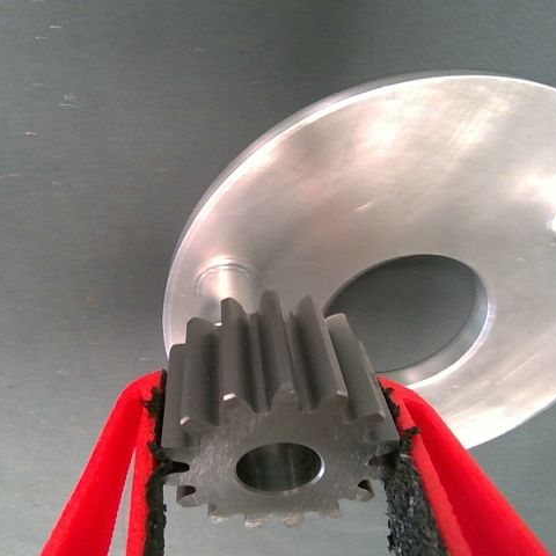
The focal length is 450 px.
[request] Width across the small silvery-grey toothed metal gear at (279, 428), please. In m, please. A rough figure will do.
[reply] 0.04 meters
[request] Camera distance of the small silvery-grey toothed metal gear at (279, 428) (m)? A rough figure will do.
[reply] 0.07 meters
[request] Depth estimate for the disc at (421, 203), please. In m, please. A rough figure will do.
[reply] 0.11 meters
